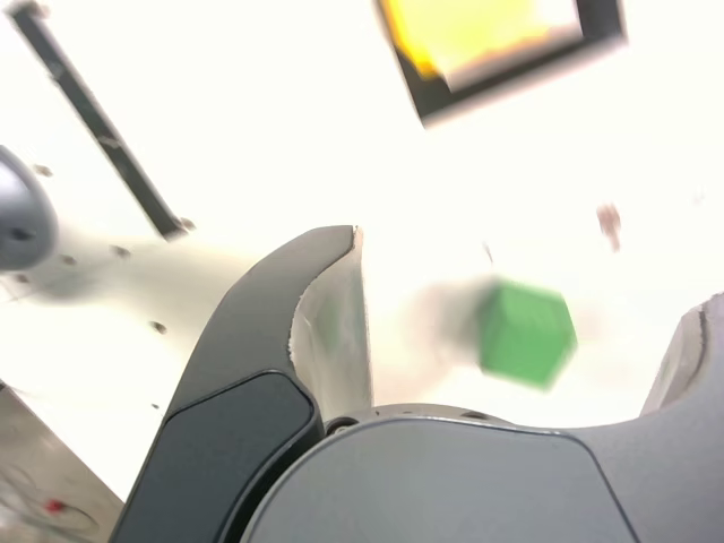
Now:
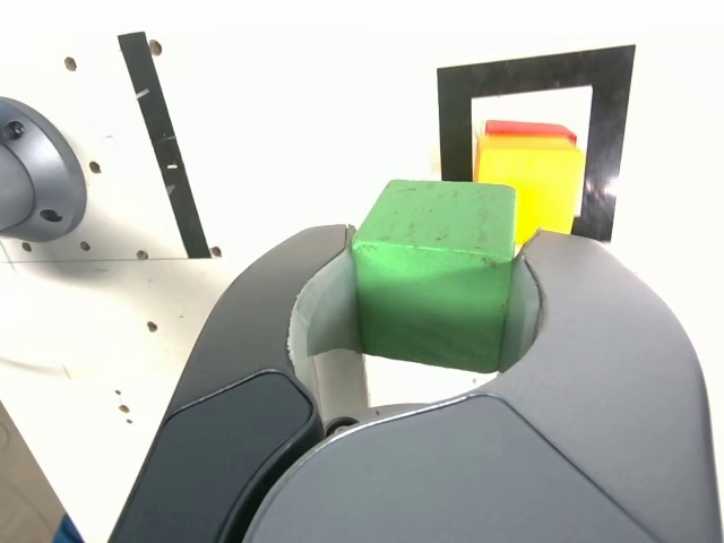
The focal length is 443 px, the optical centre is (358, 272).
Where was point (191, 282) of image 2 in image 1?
[178, 268]
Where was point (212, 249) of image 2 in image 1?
[184, 224]
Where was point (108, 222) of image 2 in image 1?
[80, 228]
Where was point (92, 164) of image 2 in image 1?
[39, 168]
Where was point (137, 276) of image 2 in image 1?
[127, 278]
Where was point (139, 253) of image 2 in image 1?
[120, 252]
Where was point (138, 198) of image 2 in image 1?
[96, 192]
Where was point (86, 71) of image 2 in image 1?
out of view
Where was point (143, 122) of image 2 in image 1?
[69, 107]
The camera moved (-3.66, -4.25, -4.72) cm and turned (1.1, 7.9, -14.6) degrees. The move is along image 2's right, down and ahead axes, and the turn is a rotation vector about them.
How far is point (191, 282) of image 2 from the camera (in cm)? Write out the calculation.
In image 1: (178, 268)
Lens distortion: small
Without the rotation = (178, 268) rotated by (-1.1, -7.9, 14.6) degrees = (109, 220)
Parallax in x = 109 - 191 = -82 px
Pixels from centre = 109 - 358 = -249 px
Depth = (focal length * move right - pixels from centre * move ahead) / parallax = (443 * (-3.66) - (-249) * (-4.72)) / (-82) = (-1621.38 - 1175.28) / (-82) = -2796.66 / (-82) = 34.1 cm
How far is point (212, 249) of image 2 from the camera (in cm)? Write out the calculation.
In image 1: (184, 224)
Lens distortion: small
Without the rotation = (184, 224) rotated by (-1.1, -7.9, 14.6) degrees = (129, 177)
Parallax in x = 129 - 212 = -83 px
Pixels from centre = 129 - 358 = -229 px
Depth = (focal length * move right - pixels from centre * move ahead) / parallax = (443 * (-3.66) - (-229) * (-4.72)) / (-83) = (-1621.38 - 1080.88) / (-83) = -2702.26 / (-83) = 32.6 cm
